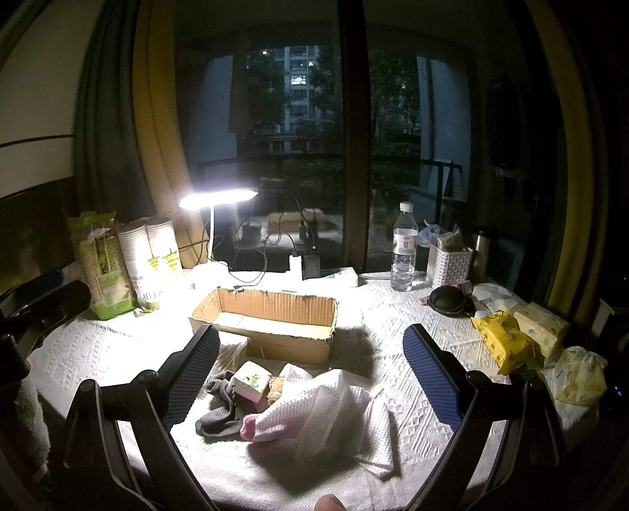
The picture puts the spot at (501, 193) at a depth of 68 cm.
The camera depth at the spot at (299, 221) is 68 cm.
The spot at (407, 424) and the spot at (254, 378) are 23 cm apart.
The camera sees the spot at (299, 333) at a depth of 46 cm.
The spot at (258, 119) sits 62 cm from the camera.
Of the two, the spot at (314, 315) and the spot at (407, 424), the one nearest the camera is the spot at (407, 424).
The spot at (254, 378) sits 31 cm from the camera.
